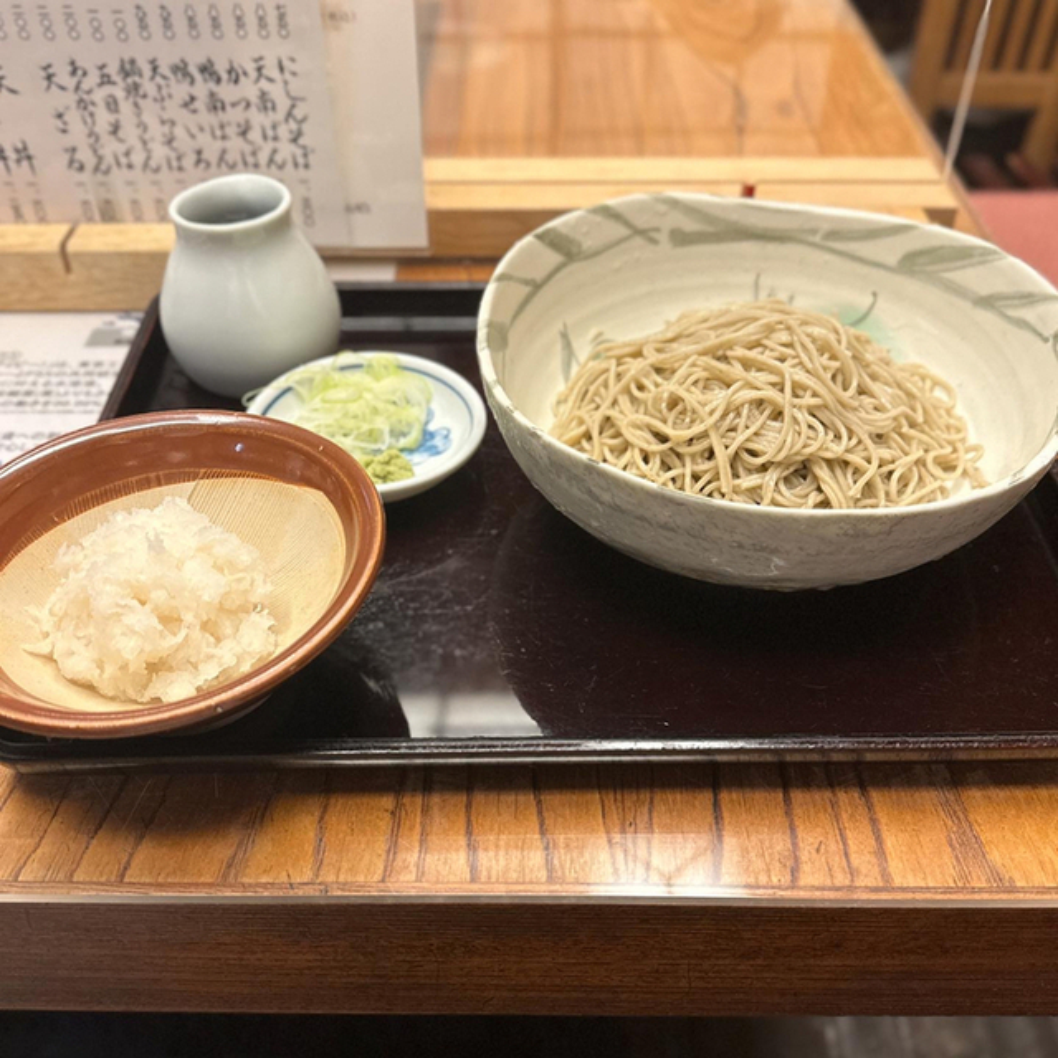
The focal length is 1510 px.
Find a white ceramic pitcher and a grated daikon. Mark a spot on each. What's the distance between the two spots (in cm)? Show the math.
White ceramic pitcher: pixel (243, 286), depth ≈ 61.4 cm
Grated daikon: pixel (157, 605), depth ≈ 48.9 cm
Offset across the image ≈ 12.3 cm
Depth offset = 61.4 − 48.9 = 12.5 cm
Straight-line distance = √(offset across the image² + depth offset²) = √(12.3² + 12.5²) = 17.5 cm
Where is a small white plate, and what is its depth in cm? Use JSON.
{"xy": [438, 432], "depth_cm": 61.9}
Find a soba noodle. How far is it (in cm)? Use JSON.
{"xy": [771, 414], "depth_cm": 57.0}
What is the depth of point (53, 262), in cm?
70.9
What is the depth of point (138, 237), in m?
0.71
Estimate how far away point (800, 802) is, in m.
0.50
